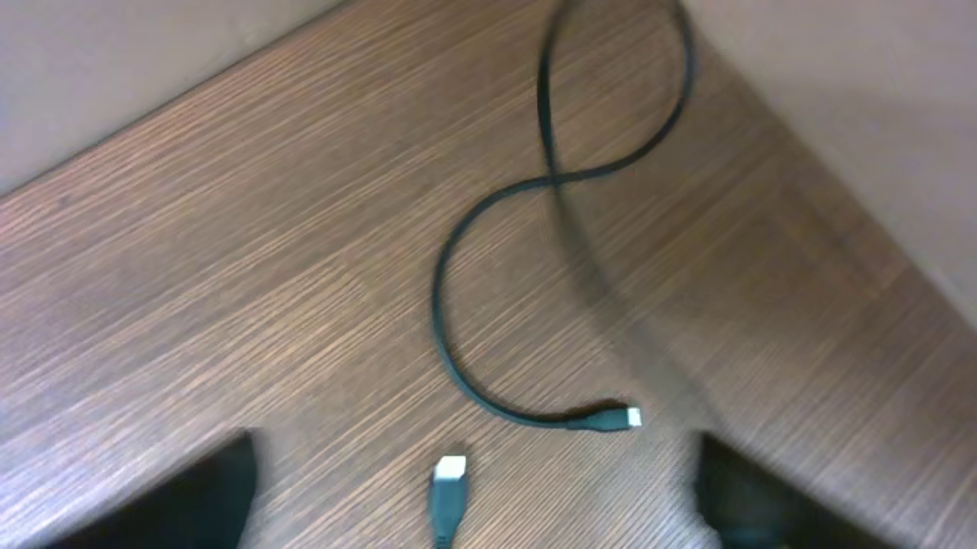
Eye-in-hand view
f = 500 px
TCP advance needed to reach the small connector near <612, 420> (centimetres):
16
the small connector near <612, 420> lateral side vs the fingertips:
right
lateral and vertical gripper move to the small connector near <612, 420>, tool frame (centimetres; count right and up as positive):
8, -13
